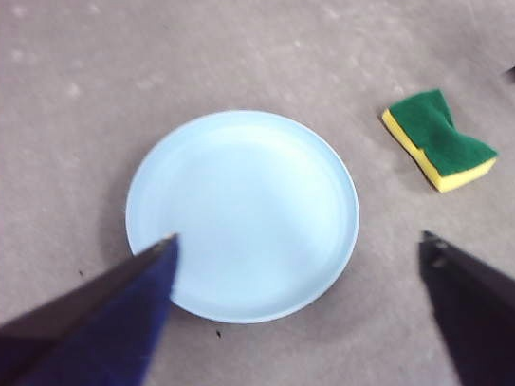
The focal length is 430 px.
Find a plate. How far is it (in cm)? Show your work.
Position in the image: (242, 213)
Edges: (174, 131), (315, 299)
Apparent span = √((315 - 174)² + (299 - 131)²) = 219 px
Physical span ≈ 19.9 cm
Depth = focal length · physical span / apparent span = 430 · 19.9 / 219 = 39.1 cm
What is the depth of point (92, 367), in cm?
8.6
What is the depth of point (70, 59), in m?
0.47
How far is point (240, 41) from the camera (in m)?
0.51
